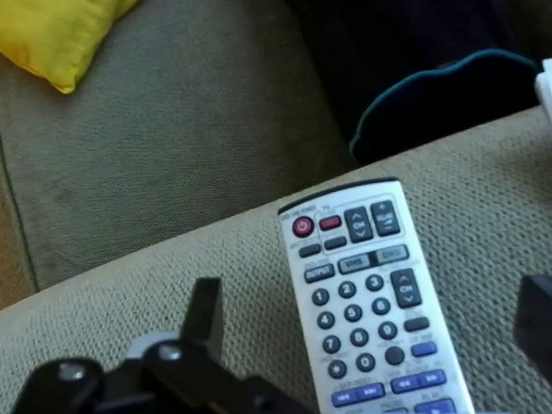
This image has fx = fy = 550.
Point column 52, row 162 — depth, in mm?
~569 mm
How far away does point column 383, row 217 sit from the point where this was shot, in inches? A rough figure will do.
~8 in
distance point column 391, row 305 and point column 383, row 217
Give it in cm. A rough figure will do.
~3 cm
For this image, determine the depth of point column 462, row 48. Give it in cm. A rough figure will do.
~37 cm
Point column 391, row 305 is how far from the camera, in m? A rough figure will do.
~0.19 m
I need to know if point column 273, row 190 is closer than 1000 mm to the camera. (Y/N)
Y
